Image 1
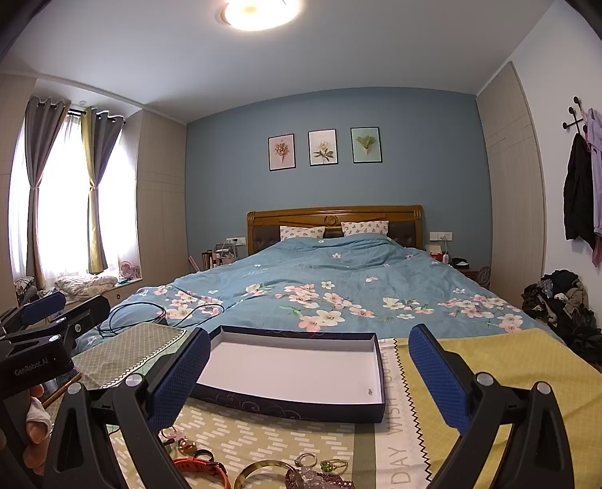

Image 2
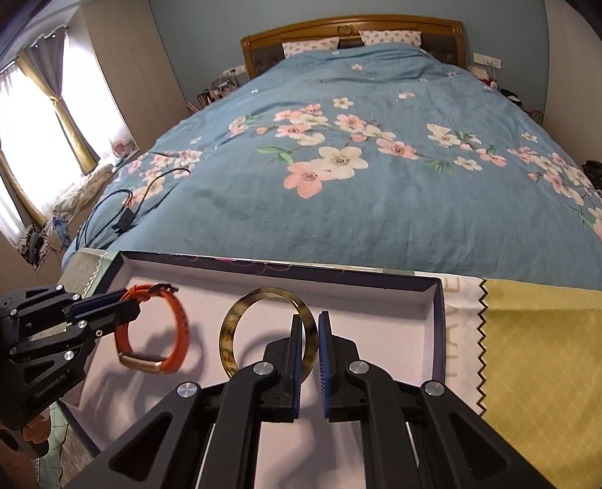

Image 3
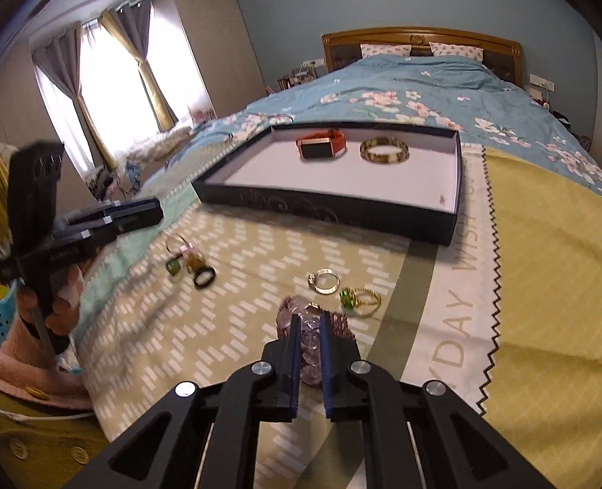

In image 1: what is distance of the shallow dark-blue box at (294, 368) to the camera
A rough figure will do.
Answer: 0.3 m
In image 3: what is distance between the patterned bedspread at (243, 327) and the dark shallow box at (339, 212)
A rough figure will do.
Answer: 0.1 m
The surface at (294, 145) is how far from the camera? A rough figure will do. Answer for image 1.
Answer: 2.5 m
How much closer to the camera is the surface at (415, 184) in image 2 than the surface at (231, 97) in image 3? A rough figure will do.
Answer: 1.9 m
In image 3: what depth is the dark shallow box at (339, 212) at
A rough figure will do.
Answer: 0.2 m
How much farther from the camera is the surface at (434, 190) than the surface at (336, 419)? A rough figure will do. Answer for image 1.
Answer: 2.0 m
